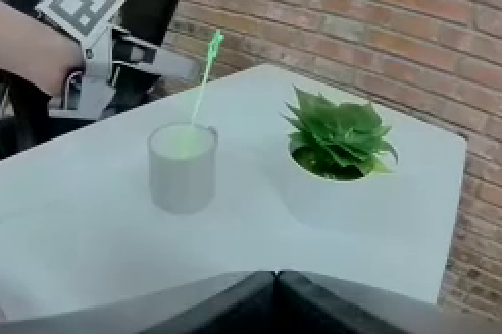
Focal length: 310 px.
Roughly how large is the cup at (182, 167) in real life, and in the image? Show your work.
Physical size ≈ 11.6 cm
Endpoints: (182, 123), (182, 212)
Size in pixels = 212 - 123 = 89 px
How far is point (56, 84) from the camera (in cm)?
30.3
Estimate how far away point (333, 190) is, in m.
0.351
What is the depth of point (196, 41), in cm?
106.5
